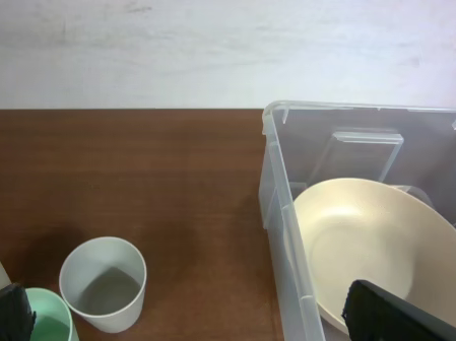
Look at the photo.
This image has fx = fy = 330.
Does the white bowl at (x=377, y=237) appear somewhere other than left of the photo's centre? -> yes
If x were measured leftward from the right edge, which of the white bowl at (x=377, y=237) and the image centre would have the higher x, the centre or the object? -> the centre
